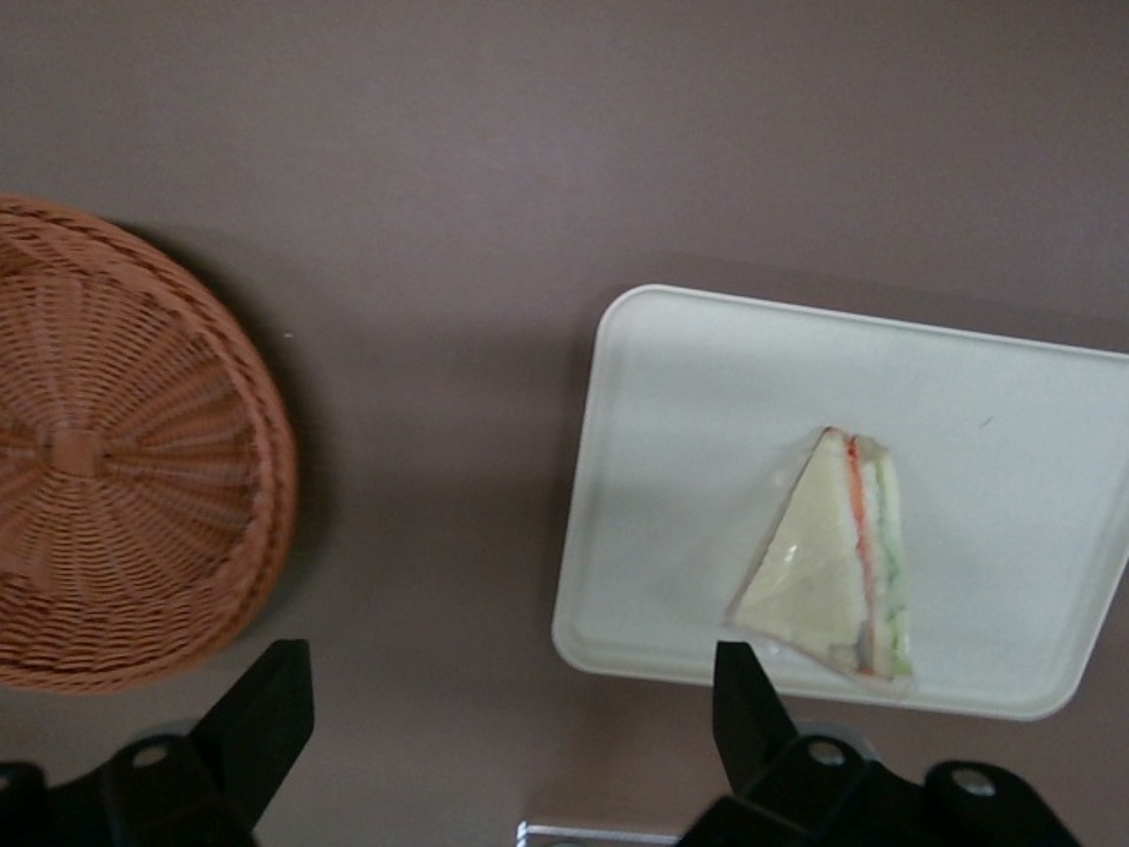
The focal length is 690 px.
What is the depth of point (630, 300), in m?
0.416
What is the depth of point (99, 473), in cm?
42.9
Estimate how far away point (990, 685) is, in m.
0.489
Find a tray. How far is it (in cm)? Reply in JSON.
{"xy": [671, 459], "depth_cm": 44.3}
